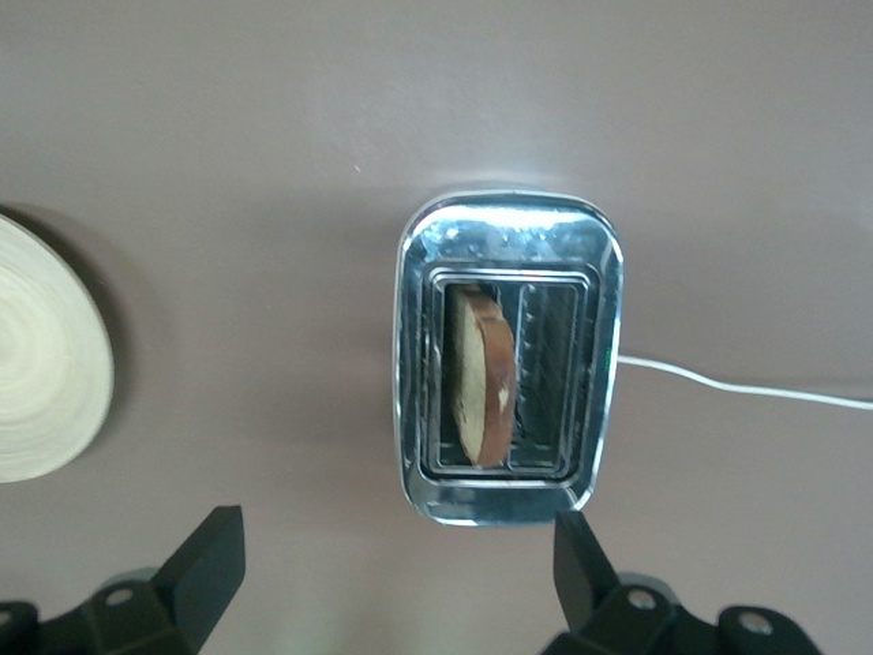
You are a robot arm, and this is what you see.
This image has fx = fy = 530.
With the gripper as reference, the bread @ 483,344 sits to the right.
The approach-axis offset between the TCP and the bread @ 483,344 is 15.7cm.
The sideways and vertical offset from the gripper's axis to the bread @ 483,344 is 3.8cm to the right and 3.3cm up.
